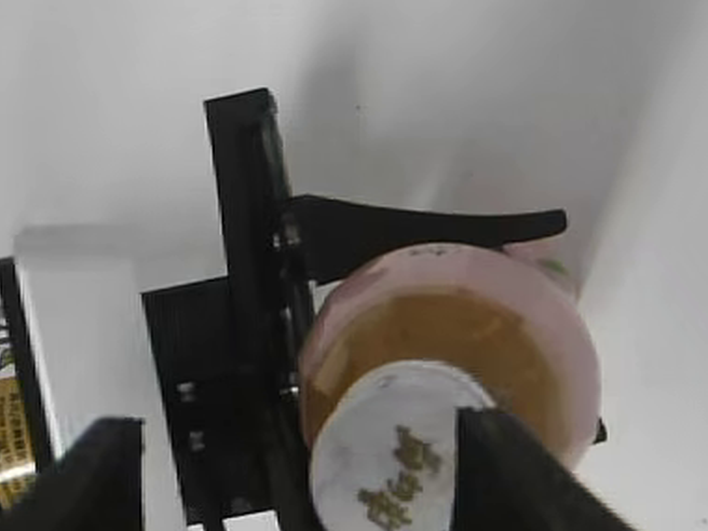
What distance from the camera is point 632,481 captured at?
0.34 m

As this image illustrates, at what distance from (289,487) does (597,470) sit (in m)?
0.16

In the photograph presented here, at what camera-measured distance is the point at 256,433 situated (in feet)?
0.71

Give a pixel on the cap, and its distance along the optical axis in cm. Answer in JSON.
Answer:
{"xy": [388, 470], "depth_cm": 12.9}

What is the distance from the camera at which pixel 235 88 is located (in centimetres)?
36.7

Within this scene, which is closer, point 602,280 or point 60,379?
point 60,379

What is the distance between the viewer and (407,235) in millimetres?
227

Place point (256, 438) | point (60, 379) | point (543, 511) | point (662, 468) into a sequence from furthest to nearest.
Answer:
point (662, 468) > point (256, 438) > point (60, 379) > point (543, 511)

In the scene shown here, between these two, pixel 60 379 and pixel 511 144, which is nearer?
pixel 60 379

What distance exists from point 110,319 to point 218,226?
0.21 meters

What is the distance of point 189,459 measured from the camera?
21.5 centimetres

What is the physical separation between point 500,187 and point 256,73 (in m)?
0.11

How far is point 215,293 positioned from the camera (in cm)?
22.3

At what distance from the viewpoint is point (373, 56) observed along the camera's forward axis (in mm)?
356

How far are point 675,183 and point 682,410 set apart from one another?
8.2 centimetres

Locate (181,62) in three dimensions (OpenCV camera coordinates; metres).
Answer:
(-0.070, -0.082, 0.371)

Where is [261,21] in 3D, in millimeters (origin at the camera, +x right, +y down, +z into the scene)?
(-37, -97, 364)

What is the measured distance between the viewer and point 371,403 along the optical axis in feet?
0.43
